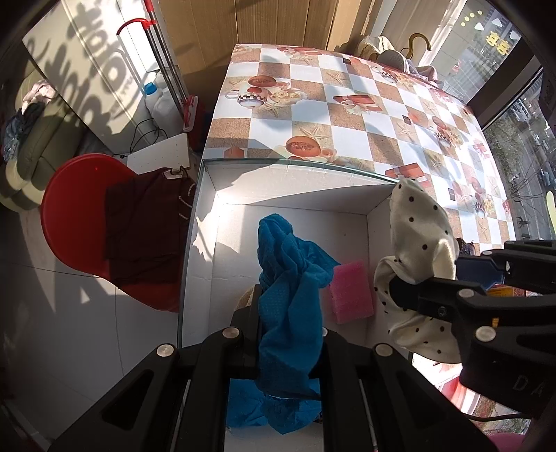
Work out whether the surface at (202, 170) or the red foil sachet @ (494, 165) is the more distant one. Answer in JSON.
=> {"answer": null}
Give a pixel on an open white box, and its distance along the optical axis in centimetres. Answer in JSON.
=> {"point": [295, 181], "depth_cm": 21.3}
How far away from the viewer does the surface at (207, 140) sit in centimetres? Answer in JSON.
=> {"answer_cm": 29.4}
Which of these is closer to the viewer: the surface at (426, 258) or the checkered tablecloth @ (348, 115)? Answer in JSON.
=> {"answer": "surface at (426, 258)"}
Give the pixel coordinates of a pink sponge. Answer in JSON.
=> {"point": [351, 292]}
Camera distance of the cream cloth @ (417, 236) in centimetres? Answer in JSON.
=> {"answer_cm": 8.0}
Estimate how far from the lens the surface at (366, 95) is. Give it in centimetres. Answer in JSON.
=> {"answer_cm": 34.0}
